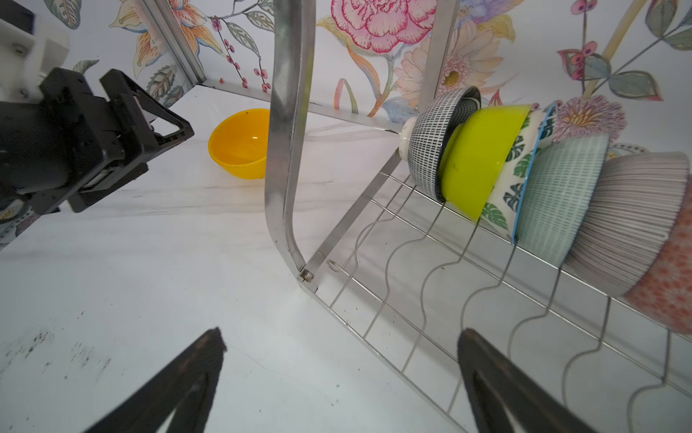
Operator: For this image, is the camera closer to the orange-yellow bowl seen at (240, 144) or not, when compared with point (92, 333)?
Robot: no
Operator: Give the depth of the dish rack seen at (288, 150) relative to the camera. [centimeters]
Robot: 13.5 cm
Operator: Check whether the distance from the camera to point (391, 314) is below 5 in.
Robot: no
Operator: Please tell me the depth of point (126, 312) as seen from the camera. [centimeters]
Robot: 28.2 cm
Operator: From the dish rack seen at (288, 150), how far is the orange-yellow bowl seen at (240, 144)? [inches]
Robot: 11.0 in
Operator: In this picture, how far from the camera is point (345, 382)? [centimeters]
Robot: 22.8 cm
